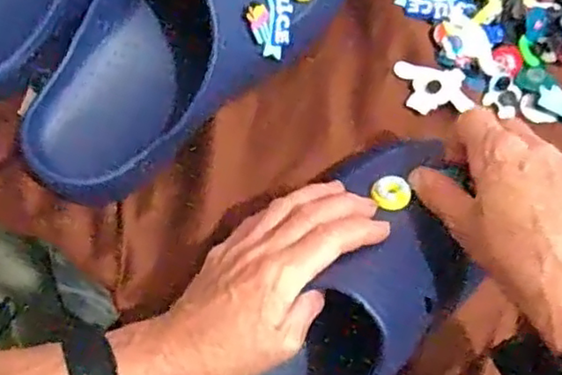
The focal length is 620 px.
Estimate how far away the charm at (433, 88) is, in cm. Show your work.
Opposite edges: (393, 66), (474, 105)
Physical size ≈ 6.6 cm
Apparent size = √((474 - 393)² + (105 - 66)²) = 90 px
Depth = focal length · physical size / apparent size = 620 · 6.6 / 90 = 45.5 cm
